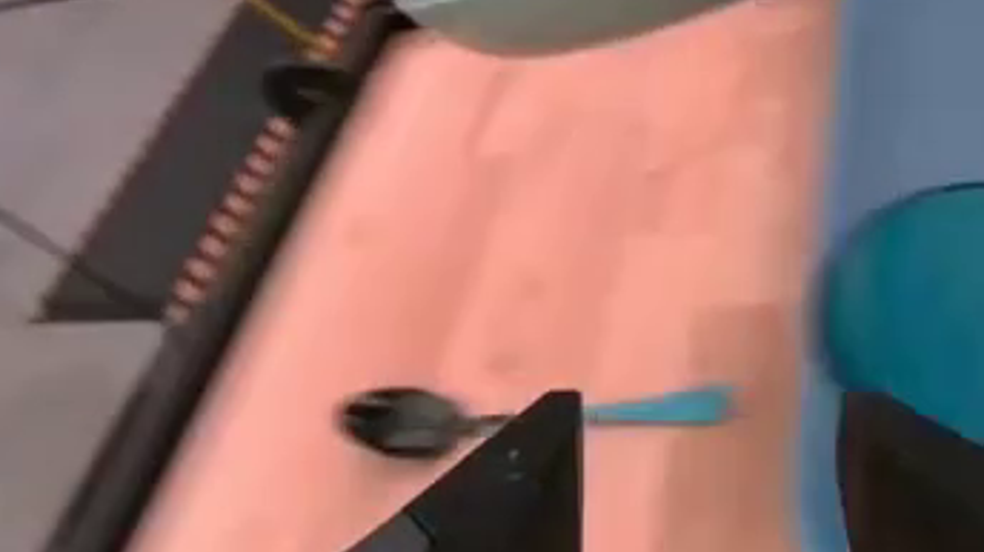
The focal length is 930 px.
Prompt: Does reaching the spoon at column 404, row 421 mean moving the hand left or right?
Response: Left

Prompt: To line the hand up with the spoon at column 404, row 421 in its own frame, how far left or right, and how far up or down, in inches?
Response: Left: 4.9 inches, down: 6.9 inches

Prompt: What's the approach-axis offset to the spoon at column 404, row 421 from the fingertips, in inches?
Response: Approximately 12.7 inches

